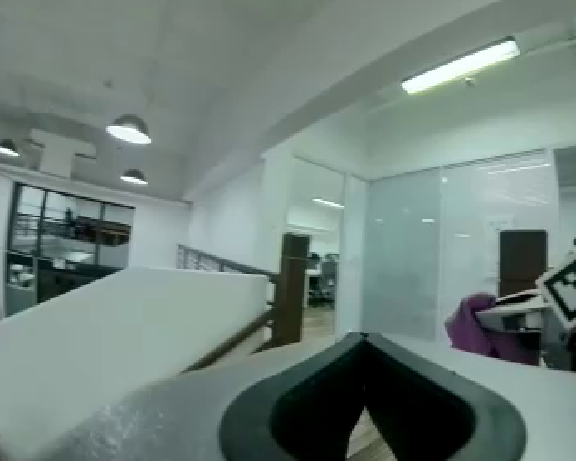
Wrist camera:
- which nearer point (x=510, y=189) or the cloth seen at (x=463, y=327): the cloth seen at (x=463, y=327)
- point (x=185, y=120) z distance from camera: 469 centimetres
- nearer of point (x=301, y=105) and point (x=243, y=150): point (x=301, y=105)
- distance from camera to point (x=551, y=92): 139 centimetres
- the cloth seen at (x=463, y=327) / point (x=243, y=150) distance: 265 centimetres
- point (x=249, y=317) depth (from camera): 163 centimetres
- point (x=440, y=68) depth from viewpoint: 169 centimetres
